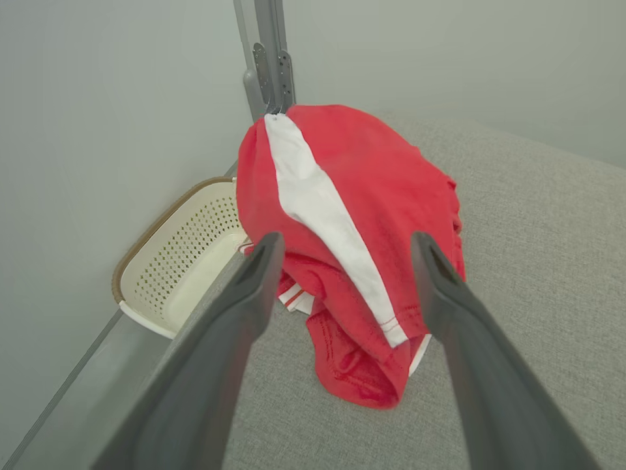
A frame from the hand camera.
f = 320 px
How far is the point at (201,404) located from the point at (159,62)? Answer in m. 0.567
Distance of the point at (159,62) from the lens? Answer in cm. 49.4
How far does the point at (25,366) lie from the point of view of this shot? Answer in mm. 443
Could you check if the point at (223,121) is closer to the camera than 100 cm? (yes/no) Yes
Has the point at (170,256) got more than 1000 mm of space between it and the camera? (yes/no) No
